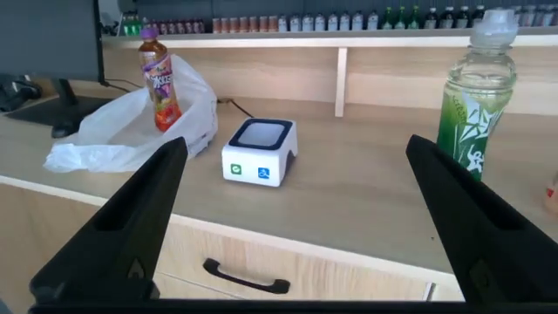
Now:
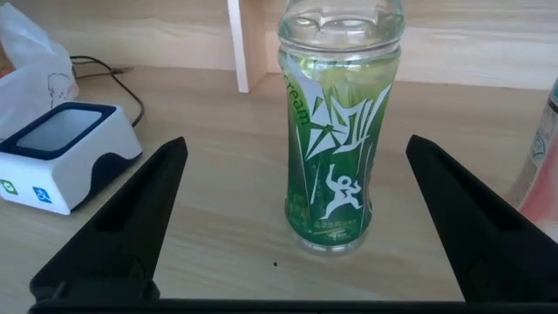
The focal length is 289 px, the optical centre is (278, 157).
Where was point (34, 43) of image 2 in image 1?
[193, 80]
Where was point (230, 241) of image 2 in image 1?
[390, 197]
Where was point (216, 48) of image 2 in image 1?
[306, 85]
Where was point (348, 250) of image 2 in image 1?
hidden
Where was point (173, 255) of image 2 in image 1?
[360, 204]
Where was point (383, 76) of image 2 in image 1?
[505, 100]
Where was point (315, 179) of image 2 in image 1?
[461, 153]
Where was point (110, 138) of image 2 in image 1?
[290, 141]
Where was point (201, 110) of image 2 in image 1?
[314, 128]
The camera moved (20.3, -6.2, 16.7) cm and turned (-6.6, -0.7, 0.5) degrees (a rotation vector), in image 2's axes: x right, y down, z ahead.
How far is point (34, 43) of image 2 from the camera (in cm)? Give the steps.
Match in image 1: (193, 80)
Lens distortion: small
With the camera's turn undone = (193, 80) rotated by (6.6, 0.7, -0.5) degrees = (193, 44)
Disparity in x = 193 - 34 = 159 px
Pixels from centre = 193 - 278 = -85 px
Depth = (focal length * move right - pixels from centre * move ahead) / disparity = (289 * 20.3 - (-85) * 16.7) / 159 = (5866.7 - (-1419.5)) / 159 = 7286.2 / 159 = 45.8 cm
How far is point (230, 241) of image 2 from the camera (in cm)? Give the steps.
Match in image 1: (390, 197)
Lens distortion: small
With the camera's turn undone = (390, 197) rotated by (6.6, 0.7, -0.5) degrees = (393, 163)
Disparity in x = 393 - 230 = 163 px
Pixels from centre = 393 - 278 = 115 px
Depth = (focal length * move right - pixels from centre * move ahead) / disparity = (289 * 20.3 - 115 * 16.7) / 163 = (5866.7 - 1920.5) / 163 = 3946.2 / 163 = 24.2 cm
